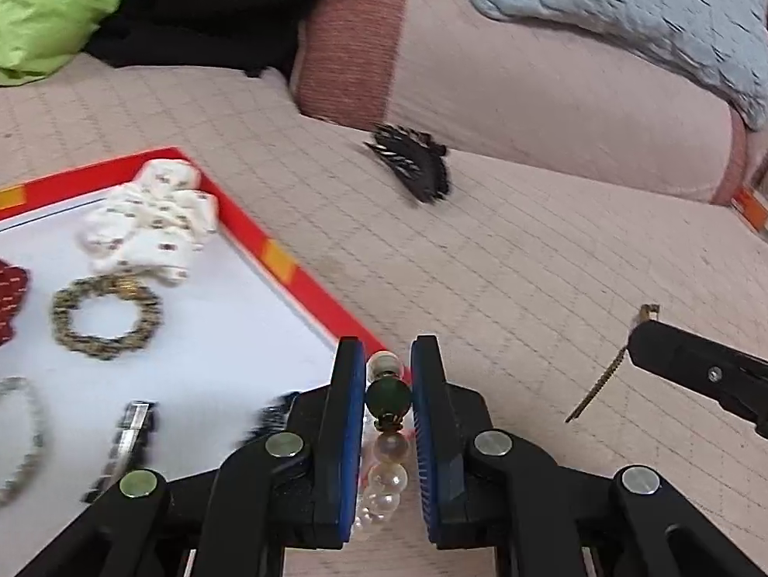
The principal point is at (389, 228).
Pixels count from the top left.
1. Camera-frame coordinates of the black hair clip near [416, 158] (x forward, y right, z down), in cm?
[43.4, 2.5, -6.3]
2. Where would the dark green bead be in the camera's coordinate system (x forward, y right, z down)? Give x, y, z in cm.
[11.3, -0.1, 4.1]
